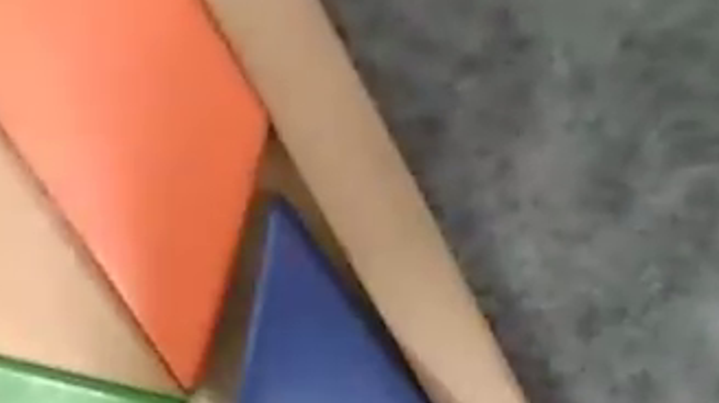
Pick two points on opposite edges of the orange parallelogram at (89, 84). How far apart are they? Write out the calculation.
Physical size ≈ 2.7 cm
Edges: (7, 132), (207, 16)
Apparent size = sqrt((207 - 7)^2 + (132 - 16)^2) = 231 px
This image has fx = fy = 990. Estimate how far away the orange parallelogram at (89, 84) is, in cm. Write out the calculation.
Distance from the camera = focal length * physical size / apparent size = 990 * 2.7 / 231 = 11.6 cm
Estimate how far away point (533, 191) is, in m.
0.119
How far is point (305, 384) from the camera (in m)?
0.114
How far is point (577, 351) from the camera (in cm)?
12.7
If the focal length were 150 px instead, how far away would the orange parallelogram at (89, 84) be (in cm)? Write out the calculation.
Distance from the camera = focal length * physical size / apparent size = 150 * 2.7 / 231 = 1.8 cm
